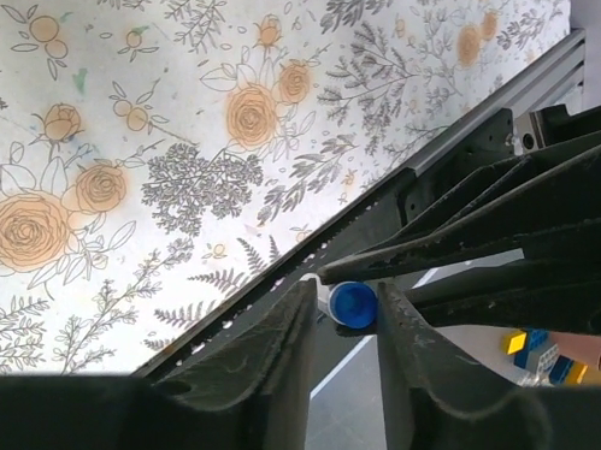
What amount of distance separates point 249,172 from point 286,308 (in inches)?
9.66

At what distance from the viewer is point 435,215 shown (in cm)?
17.9

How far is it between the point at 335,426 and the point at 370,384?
0.054 meters

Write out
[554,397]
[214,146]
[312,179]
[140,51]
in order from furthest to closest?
[312,179], [214,146], [140,51], [554,397]

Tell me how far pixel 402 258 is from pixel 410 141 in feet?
1.091

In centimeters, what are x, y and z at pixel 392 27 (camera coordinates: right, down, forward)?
(7.4, -15.9, 40.8)

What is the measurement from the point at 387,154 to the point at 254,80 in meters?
0.154

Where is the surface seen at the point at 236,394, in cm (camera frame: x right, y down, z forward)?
(-0.8, 2.2, 6.9)

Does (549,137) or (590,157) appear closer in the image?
(590,157)

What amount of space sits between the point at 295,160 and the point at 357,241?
0.104 m

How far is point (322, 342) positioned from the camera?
0.446 metres

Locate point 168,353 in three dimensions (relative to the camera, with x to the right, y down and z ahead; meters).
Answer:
(-0.085, 0.084, 0.349)

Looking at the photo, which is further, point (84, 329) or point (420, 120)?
point (420, 120)

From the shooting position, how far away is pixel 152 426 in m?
0.037

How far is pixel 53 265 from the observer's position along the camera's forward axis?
0.937 feet

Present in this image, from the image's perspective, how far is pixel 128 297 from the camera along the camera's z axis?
319 mm

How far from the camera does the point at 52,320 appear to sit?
292 mm

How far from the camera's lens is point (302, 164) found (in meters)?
0.383

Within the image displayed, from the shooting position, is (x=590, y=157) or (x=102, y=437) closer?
(x=102, y=437)

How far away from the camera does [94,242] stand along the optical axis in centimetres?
29.7

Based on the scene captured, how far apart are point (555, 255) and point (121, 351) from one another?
10.53 inches

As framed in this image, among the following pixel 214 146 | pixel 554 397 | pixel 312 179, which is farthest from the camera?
pixel 312 179

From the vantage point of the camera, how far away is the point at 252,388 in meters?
0.073
